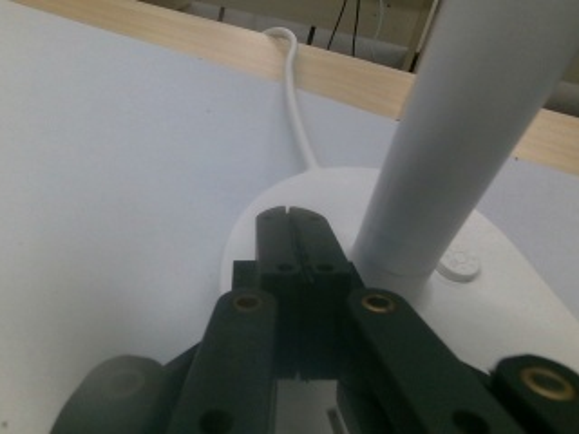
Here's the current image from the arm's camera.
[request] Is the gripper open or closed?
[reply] It is closed.
[request] Given the upright pole at (456,136) and the small button at (456,266), return the one farther from the camera. Answer in a sentence.
[reply] When the upright pole at (456,136) and the small button at (456,266) are compared by camera distance, the farther is the small button.
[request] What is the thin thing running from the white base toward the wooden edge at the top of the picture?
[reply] A white cable
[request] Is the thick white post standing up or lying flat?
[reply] The thick white post is standing up from its base.
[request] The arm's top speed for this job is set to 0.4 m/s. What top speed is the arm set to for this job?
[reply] The arm's top speed is set to 0.4 m/s.
